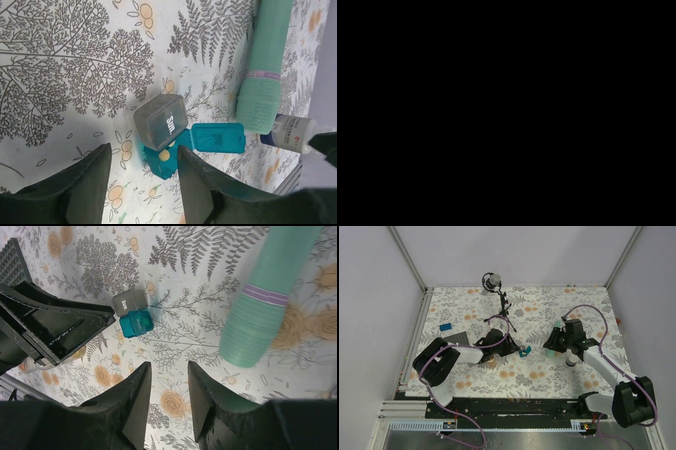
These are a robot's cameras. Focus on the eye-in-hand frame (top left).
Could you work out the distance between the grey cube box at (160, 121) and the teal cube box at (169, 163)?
4 cm
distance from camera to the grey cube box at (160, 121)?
15 cm
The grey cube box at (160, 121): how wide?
4 cm
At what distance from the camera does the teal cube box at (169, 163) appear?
17 cm
